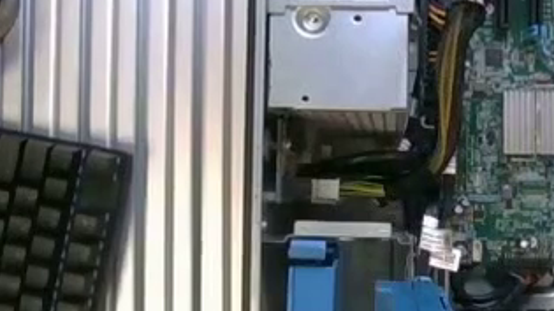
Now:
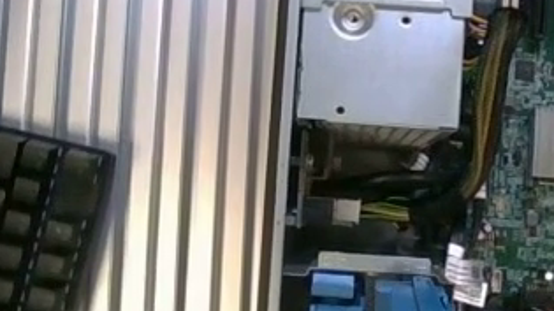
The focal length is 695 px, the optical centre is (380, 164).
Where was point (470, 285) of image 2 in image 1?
[444, 252]
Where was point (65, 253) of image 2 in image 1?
[92, 242]
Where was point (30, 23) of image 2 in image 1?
[53, 42]
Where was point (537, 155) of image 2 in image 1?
[507, 134]
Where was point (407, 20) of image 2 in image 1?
[358, 18]
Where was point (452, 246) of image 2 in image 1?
[427, 218]
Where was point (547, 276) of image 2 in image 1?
[523, 244]
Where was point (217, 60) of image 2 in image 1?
[218, 65]
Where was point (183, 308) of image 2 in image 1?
[199, 288]
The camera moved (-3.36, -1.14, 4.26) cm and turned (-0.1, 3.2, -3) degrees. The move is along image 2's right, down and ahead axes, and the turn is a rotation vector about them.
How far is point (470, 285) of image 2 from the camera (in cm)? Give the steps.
In image 1: (444, 252)
Lens distortion: small
Corrected for the turn = (444, 252) rotated by (0.1, -3.2, 3) degrees = (400, 253)
Parallax in x = 400 - 470 = -70 px
Pixels from centre = 400 - 380 = 20 px
Depth = (focal length · move right - pixels from centre · move ahead) / parallax = (695 · (-3.36) - 20 · 4.26) / (-70) = (-2335.2 - 85.2) / (-70) = -2420.4 / (-70) = 34.6 cm
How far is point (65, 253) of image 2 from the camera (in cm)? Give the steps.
In image 1: (92, 242)
Lens distortion: small
Corrected for the turn = (92, 242) rotated by (0.1, -3.2, 3) degrees = (42, 226)
Parallax in y = 226 - 253 = -27 px
Pixels from centre = 226 - 164 = 62 px
Depth = (focal length · move down - pixels from centre · move ahead) / parallax = (695 · (-1.14) - 62 · 4.26) / (-27) = (-792.3 - 264.12) / (-27) = -1056.42 / (-27) = 39.1 cm
